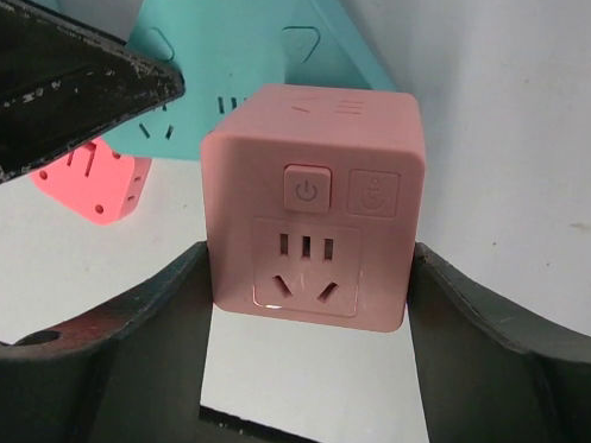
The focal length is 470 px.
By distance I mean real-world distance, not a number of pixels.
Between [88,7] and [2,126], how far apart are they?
0.377ft

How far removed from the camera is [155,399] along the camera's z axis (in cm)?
9.3

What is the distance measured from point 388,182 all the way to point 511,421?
6.3 cm

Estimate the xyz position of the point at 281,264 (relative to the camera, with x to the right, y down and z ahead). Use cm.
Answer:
(-0.4, 1.2, 13.0)

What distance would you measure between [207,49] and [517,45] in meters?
0.133

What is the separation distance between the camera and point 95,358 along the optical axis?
69 mm

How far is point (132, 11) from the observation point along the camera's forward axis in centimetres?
24.1

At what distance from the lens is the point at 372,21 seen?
207 mm

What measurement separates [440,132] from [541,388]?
0.559 feet

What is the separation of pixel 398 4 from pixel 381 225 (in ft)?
0.424

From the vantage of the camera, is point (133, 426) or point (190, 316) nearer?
point (133, 426)

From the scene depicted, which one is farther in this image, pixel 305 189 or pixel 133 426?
pixel 305 189

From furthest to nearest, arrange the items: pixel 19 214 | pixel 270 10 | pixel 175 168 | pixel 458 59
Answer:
pixel 19 214
pixel 175 168
pixel 458 59
pixel 270 10

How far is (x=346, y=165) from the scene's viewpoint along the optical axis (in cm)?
11.6

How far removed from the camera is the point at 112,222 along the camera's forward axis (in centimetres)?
28.6

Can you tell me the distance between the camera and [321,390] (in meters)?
0.277

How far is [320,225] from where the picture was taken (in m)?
0.124

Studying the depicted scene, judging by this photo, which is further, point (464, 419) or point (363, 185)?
point (363, 185)

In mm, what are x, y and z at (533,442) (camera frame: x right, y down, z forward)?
(34, 31, 65)

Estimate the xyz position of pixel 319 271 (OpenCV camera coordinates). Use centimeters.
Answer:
(0.7, 1.4, 12.9)

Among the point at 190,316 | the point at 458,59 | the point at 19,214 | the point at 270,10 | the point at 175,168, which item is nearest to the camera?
the point at 190,316

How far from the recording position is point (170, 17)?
0.641 feet

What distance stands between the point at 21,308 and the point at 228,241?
0.890 ft
